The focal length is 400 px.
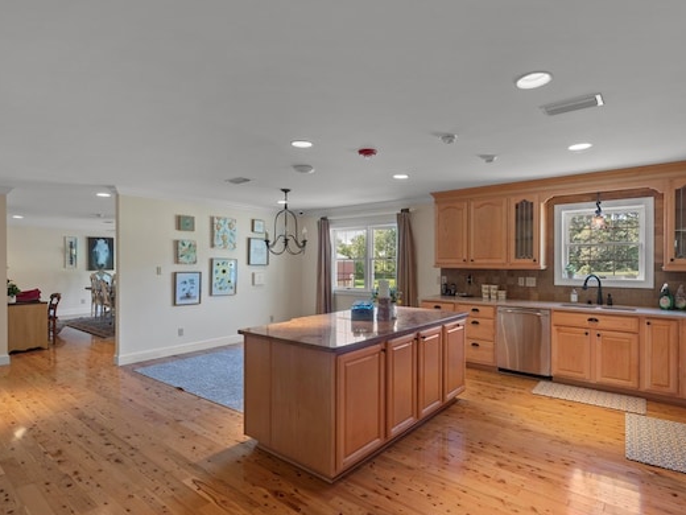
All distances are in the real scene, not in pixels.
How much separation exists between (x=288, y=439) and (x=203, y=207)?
4.56 meters

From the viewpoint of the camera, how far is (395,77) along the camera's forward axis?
6.82 ft

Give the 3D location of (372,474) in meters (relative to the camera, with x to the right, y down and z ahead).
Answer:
(0.20, 1.43, 2.63)

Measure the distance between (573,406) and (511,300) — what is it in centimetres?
164

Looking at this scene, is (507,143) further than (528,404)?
No

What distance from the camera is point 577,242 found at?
4761 millimetres

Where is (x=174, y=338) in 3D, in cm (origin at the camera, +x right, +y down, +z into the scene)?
(-247, 120, 608)

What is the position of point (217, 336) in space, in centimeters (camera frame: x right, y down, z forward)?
(-204, 128, 666)

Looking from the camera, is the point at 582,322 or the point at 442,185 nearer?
the point at 582,322

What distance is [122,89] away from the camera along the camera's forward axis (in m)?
2.28

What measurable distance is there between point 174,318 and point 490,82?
5.47 m

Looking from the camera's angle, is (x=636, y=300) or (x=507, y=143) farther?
(x=636, y=300)

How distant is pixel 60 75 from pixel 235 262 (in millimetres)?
4902

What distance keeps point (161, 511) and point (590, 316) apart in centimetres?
415

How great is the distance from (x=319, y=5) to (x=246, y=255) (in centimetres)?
586

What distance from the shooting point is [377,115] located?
2624mm

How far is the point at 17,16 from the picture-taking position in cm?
162

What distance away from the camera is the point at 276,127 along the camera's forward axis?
2.88m

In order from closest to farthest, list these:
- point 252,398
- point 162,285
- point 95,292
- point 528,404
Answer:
point 252,398
point 528,404
point 162,285
point 95,292

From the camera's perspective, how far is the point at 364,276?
279 inches

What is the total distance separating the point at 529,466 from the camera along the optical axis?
2.66 metres

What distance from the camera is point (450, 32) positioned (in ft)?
5.42

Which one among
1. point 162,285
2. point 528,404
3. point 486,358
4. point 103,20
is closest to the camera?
point 103,20
